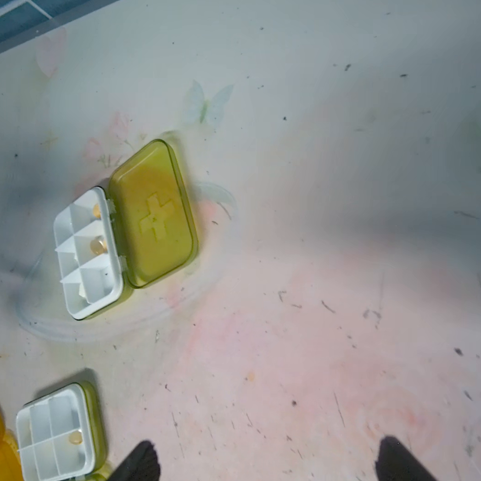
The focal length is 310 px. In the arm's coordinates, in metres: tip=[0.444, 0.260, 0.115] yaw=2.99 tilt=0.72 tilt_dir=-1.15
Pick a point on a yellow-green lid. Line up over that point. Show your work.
Yellow-green lid: pixel (155, 216)
Spot straight below the gripper: (333, 386)
Offset right in the picture ≈ -0.135 m
Offset up in the picture ≈ 0.112 m
Picture right, in the arm's axes = (cos(yaw), sin(yaw)) = (cos(2.99), sin(2.99)) = (-0.989, 0.151)
Picture up, in the arm's axes = (-sin(yaw), cos(yaw)) = (-0.151, -0.989)
Move = offset right × picture right + offset up × picture up = -0.135 × (-0.989, 0.151) + 0.112 × (-0.151, -0.989) = (0.117, -0.131) m
Goal = tip + move = (0.444, 0.260) + (0.117, -0.131) = (0.561, 0.129) m
Length of the move = √(0.117² + (-0.131)²) = 0.176 m
Lined up before moving (within 0.02 m)? 0.176 ≥ 0.02, so no
